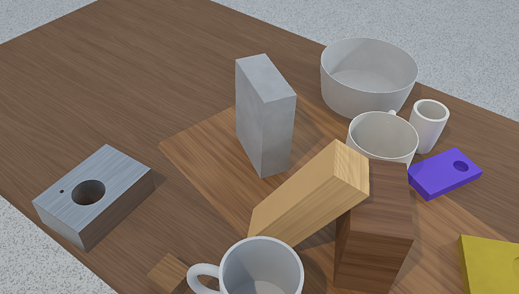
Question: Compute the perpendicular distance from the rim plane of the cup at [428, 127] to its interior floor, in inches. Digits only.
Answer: 2.3

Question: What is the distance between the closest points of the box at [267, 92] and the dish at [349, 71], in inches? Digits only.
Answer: 4.2

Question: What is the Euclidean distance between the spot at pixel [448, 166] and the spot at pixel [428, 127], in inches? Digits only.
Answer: 2.3

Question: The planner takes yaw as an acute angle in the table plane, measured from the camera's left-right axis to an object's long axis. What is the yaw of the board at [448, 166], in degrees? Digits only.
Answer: 27

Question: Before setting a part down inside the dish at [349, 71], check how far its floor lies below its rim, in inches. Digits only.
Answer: 2.2

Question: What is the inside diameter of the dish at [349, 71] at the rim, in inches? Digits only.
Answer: 5.6

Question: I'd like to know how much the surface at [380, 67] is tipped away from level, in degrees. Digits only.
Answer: 80

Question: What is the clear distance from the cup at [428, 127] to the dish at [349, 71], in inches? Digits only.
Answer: 1.2

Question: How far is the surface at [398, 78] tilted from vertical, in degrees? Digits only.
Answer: 10

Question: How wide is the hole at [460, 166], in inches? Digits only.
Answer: 0.8

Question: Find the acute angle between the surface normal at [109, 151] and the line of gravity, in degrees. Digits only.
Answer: 0

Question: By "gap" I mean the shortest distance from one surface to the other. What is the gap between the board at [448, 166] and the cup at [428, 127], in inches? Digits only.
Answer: 0.6

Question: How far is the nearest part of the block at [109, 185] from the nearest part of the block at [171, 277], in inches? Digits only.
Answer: 3.3

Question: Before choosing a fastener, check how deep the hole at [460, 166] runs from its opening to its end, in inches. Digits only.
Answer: 0.4

